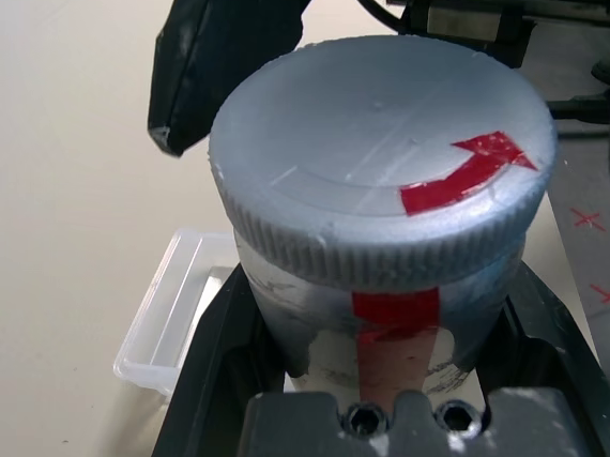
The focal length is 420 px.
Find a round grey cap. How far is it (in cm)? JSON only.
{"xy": [379, 160], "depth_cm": 6.4}
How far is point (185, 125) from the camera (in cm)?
9.5
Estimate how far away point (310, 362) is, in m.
0.08
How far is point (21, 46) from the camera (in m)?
0.47
